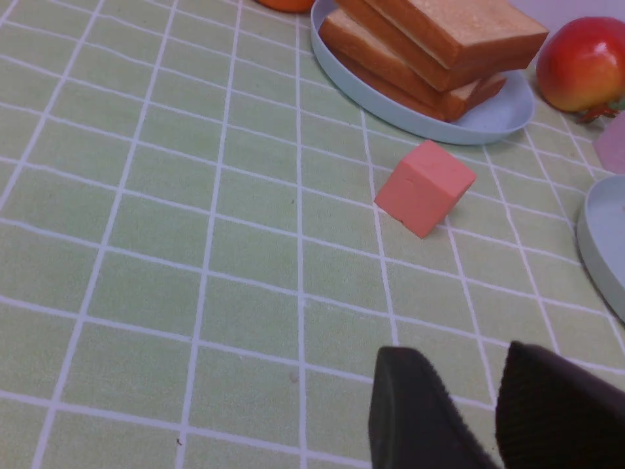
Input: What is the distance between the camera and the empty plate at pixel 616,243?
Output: Approximately 42.2 cm.
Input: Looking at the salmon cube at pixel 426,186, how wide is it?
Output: Around 3.9 cm across.
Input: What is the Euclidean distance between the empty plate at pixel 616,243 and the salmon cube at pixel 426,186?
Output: They're about 18.8 cm apart.
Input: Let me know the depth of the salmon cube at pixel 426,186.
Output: It's 33.4 cm away.
